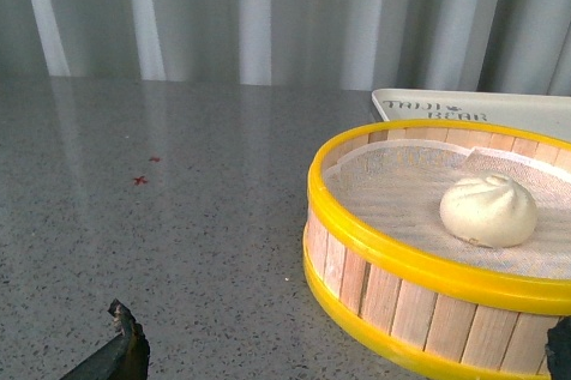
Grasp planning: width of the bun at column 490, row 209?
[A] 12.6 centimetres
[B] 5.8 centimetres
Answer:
B
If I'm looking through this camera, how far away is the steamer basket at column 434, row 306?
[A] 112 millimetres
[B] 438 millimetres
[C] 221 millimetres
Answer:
C
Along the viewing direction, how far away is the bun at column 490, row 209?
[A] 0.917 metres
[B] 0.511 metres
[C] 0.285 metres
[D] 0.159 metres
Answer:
C
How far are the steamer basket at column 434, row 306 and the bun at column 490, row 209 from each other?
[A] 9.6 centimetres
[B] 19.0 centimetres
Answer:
A
